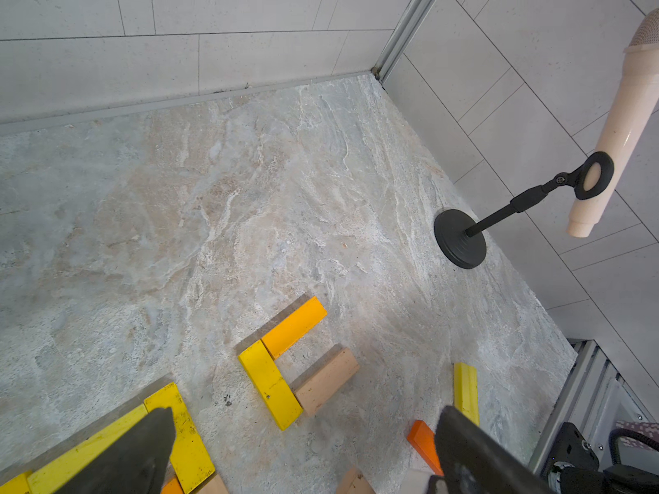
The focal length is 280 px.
the surface at <558, 331> distance from lens (metres): 0.588
depth to the surface at <212, 236> (metres): 0.345
the surface at <120, 238> camera range (metres): 0.296
shallower of the surface at <123, 115> and the surface at <17, 148>: surface at <17, 148>
